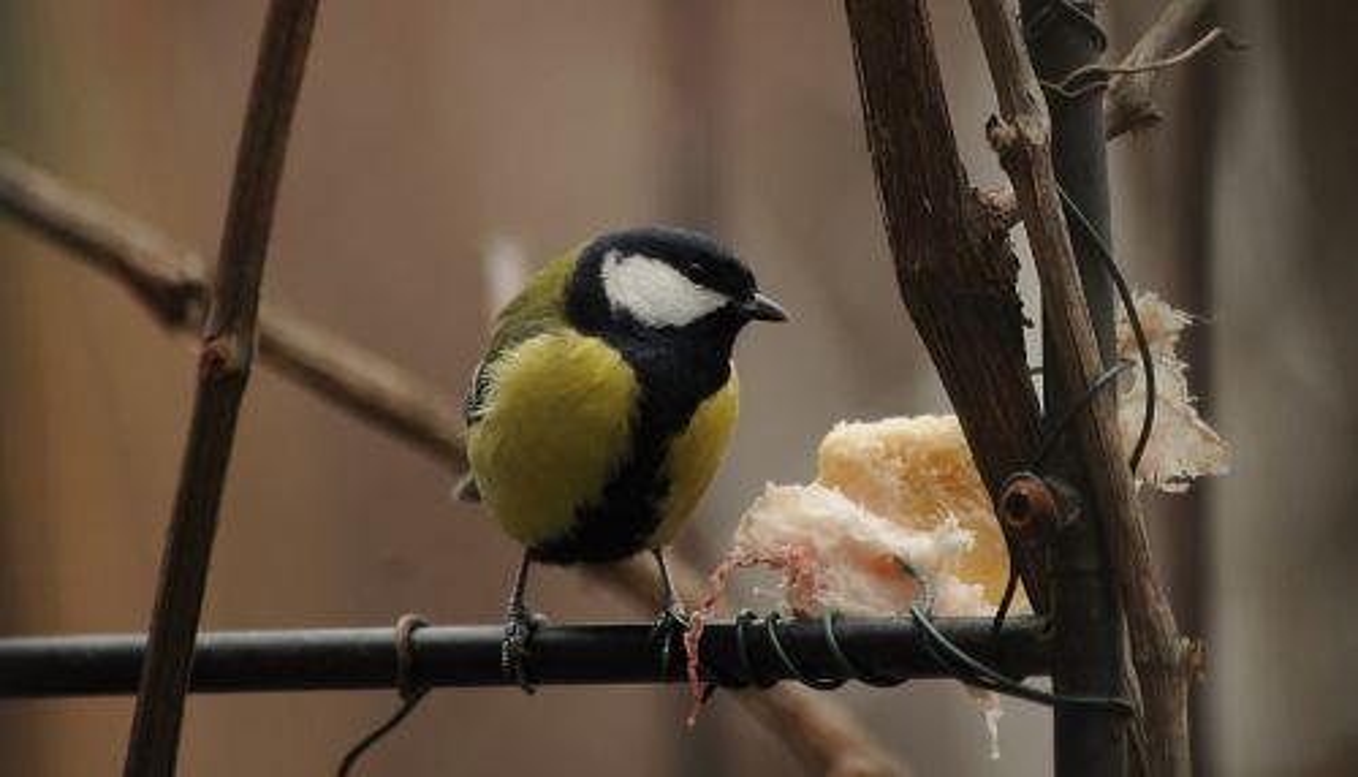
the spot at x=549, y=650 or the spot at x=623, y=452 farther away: the spot at x=623, y=452
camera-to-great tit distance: 542 mm
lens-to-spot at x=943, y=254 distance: 407 mm
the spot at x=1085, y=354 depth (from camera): 395 mm
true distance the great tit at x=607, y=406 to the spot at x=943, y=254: 147 mm
